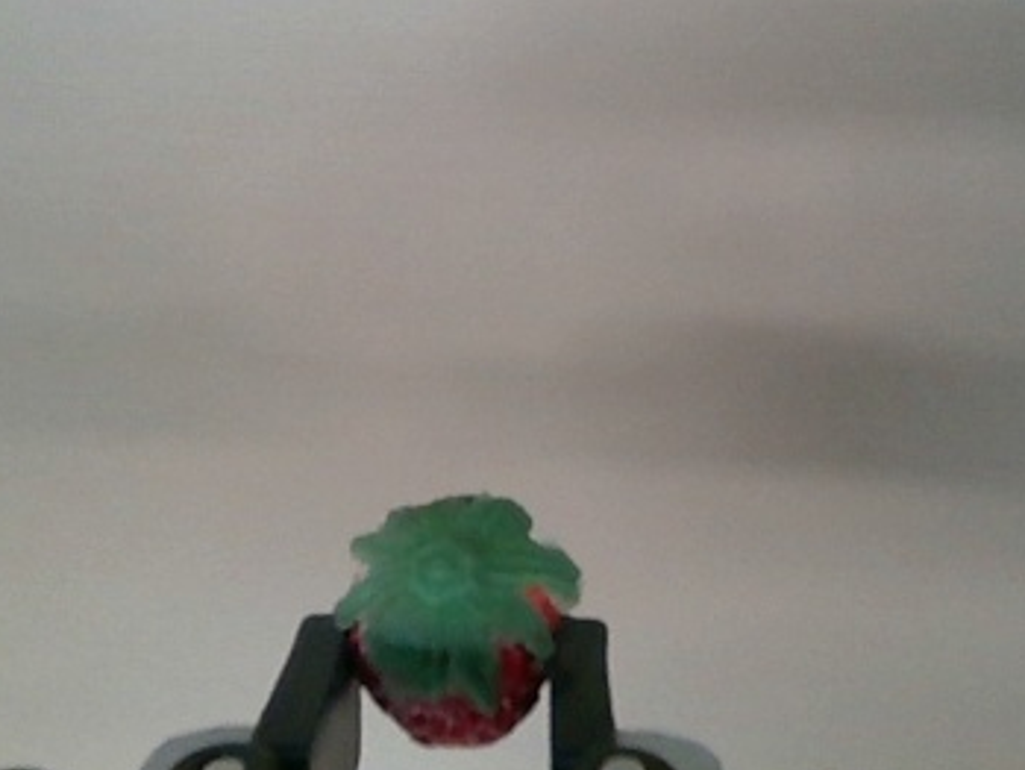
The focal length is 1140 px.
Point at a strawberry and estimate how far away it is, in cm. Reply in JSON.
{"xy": [456, 603], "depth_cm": 14.7}
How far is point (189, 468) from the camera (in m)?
0.319
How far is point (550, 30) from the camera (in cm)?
26.3
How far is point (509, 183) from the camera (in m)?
0.278
